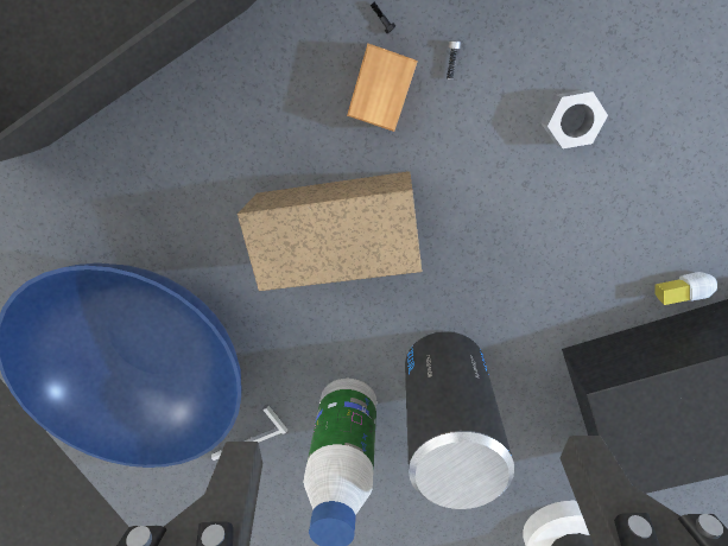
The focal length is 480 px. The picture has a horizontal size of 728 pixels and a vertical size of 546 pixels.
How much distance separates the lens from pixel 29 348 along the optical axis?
38.1 centimetres

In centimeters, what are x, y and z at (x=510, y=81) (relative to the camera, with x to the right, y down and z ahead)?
(9.5, -12.5, 31.4)

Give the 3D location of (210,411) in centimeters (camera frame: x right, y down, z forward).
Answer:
(-13.0, 11.8, 41.0)

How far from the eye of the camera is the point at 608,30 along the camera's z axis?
0.981 ft

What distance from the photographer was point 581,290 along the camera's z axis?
14.74 inches

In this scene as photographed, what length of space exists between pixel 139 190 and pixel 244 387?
0.19 m

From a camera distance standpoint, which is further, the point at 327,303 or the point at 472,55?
the point at 327,303

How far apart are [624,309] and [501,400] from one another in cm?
12.7

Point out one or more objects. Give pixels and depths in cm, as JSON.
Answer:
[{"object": "block", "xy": [381, 87], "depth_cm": 30.1}, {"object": "nut", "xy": [586, 127], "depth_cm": 31.5}, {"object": "can", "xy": [454, 424], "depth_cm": 29.6}, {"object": "bolt", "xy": [453, 56], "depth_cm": 30.5}, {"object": "box", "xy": [331, 232], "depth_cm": 31.2}, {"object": "bottle", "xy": [341, 461], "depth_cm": 33.9}]

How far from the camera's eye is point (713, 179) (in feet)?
1.09

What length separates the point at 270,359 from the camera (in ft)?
1.38

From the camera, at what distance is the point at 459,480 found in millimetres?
301

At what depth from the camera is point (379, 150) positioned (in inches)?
13.30

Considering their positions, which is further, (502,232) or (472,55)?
(502,232)

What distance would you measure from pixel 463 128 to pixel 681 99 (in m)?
0.14

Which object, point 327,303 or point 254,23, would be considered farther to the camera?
point 327,303

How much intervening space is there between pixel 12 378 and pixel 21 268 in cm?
8.8

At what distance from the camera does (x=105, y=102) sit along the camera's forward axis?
324mm
